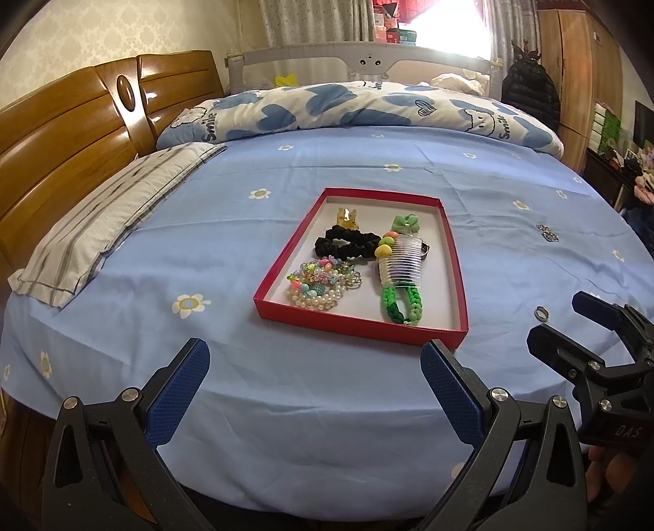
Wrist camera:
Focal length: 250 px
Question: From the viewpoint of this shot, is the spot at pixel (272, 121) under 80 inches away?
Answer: yes

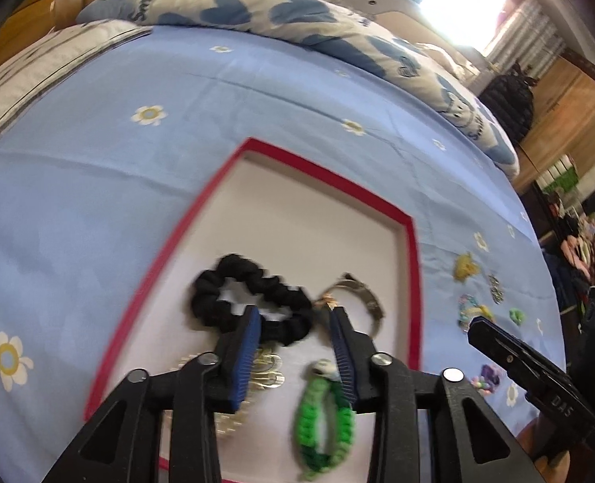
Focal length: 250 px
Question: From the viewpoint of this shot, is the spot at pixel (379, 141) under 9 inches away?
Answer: no

